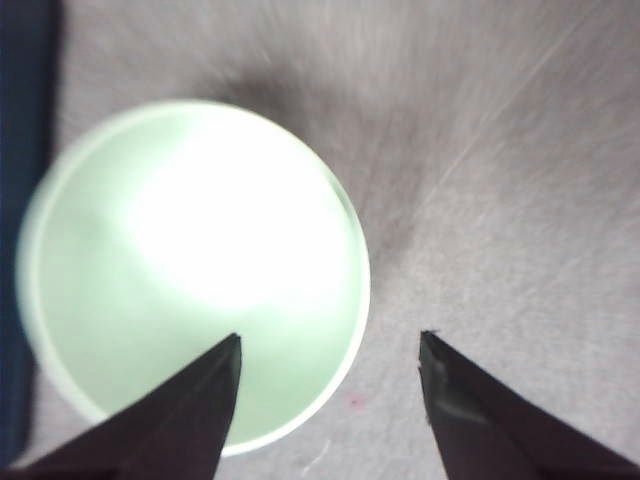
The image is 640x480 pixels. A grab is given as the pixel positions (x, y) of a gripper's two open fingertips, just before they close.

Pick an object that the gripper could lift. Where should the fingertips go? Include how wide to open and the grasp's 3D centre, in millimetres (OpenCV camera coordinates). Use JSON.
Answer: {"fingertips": [[230, 210], [232, 81]], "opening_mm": 56, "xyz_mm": [-43, -41, 201]}

